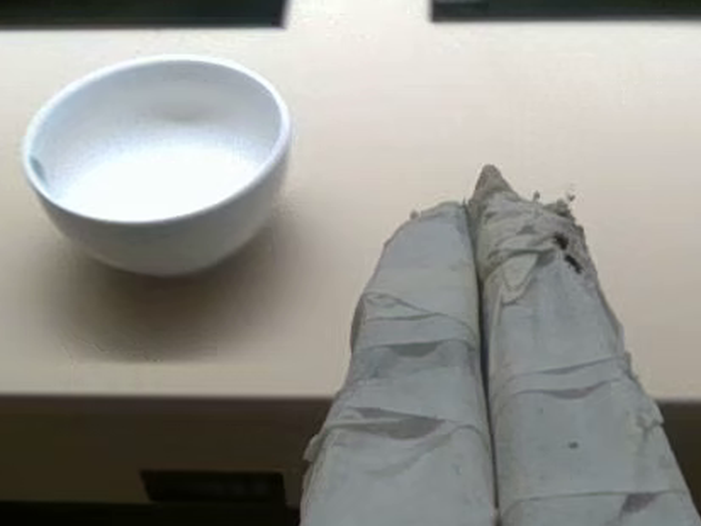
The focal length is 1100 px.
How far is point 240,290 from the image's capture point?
492mm

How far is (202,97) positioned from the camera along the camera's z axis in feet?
1.722

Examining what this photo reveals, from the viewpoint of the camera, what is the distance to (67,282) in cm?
50.0

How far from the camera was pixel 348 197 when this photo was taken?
20.94 inches

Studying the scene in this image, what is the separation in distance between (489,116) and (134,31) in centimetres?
21.5

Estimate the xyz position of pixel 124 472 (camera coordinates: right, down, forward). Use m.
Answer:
(-0.106, 0.099, 0.513)

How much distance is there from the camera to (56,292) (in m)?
0.497

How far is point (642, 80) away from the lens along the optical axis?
0.586 meters

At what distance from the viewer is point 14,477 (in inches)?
20.52

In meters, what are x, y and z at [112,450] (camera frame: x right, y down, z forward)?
(-0.108, 0.086, 0.498)

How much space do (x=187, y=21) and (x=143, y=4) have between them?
3.3cm

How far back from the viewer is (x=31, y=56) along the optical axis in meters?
0.624

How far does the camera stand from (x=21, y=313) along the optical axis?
0.489 metres

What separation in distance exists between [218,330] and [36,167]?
104 mm

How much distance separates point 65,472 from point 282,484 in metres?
0.102

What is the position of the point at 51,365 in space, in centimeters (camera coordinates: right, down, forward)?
(-12.7, 4.4, 46.6)
